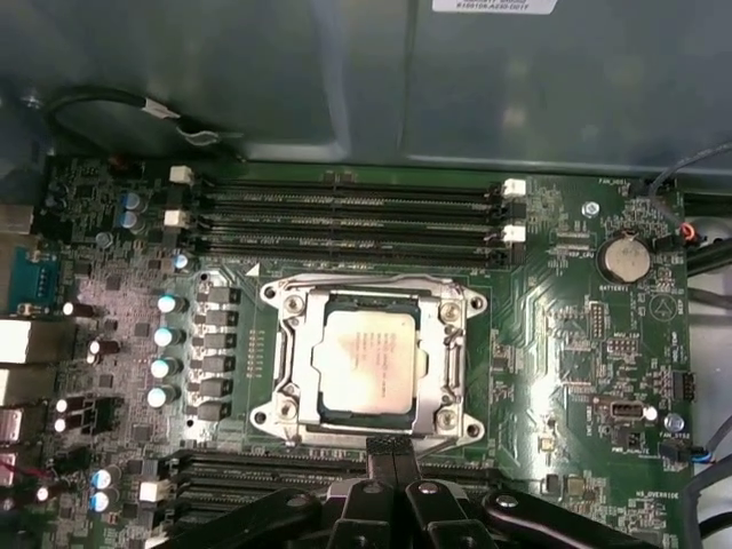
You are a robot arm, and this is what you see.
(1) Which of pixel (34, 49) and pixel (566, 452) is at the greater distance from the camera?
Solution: pixel (566, 452)
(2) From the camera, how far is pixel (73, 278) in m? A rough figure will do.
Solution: 0.21
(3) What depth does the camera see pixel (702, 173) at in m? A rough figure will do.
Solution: 0.20
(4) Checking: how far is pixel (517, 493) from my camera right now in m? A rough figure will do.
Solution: 0.11
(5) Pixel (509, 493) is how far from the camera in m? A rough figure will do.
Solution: 0.11
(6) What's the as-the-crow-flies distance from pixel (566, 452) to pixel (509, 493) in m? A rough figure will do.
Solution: 0.10
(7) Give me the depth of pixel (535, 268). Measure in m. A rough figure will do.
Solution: 0.21
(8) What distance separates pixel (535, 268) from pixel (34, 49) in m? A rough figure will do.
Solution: 0.21
